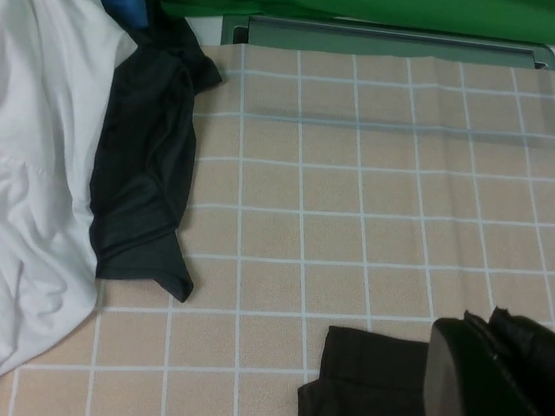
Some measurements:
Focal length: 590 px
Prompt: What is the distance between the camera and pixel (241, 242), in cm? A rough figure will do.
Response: Estimated at 43 cm.

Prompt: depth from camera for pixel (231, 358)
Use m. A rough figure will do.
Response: Estimated at 0.40 m.

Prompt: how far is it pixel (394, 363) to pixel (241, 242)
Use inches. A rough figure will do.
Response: Somewhere around 5 in.

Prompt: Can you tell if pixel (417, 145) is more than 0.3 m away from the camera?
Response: Yes.

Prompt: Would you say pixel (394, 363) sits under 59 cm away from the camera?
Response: Yes.

